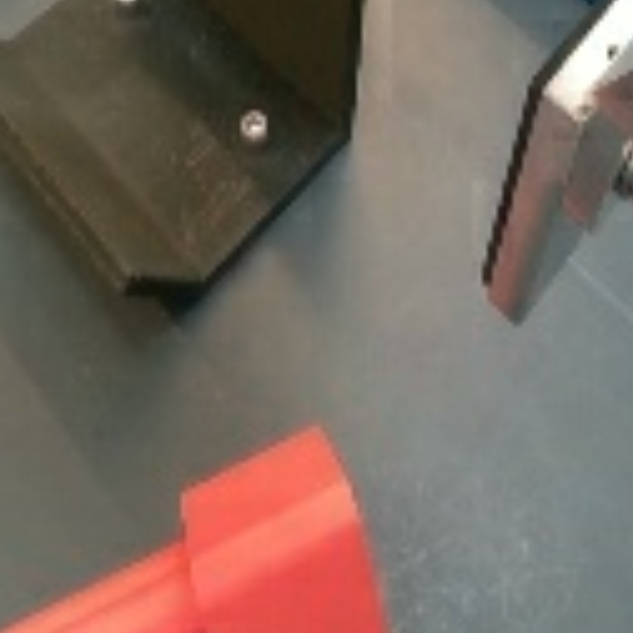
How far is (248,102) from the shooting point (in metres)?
0.296

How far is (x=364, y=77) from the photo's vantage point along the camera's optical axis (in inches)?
12.31

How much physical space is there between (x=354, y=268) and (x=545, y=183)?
15.8 centimetres

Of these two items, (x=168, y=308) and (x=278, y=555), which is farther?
(x=168, y=308)

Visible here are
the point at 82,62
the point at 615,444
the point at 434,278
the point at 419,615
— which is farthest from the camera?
the point at 82,62

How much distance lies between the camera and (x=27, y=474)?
244mm

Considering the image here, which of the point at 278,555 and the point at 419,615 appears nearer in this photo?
the point at 278,555

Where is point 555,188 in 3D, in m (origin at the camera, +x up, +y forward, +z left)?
(0.015, 0.120, -0.037)

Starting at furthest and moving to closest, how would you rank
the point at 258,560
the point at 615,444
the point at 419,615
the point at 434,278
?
the point at 434,278 → the point at 615,444 → the point at 419,615 → the point at 258,560

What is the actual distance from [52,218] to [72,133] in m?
0.025

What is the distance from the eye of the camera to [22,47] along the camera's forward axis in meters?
0.303

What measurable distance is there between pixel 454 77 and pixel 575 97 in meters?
0.211

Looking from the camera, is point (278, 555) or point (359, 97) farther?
point (359, 97)

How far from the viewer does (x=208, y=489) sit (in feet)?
0.689

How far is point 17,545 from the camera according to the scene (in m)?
0.236

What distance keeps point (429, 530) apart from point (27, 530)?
121 mm

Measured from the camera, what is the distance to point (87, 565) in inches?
9.27

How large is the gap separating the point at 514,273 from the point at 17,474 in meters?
0.172

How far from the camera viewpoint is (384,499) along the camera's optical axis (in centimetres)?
24.6

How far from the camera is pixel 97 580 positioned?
234 millimetres

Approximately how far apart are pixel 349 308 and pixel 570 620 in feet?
0.325

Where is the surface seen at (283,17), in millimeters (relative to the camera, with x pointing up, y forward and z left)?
(82, 280, 12)

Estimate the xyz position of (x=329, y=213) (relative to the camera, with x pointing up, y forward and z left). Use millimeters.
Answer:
(29, 286, -5)
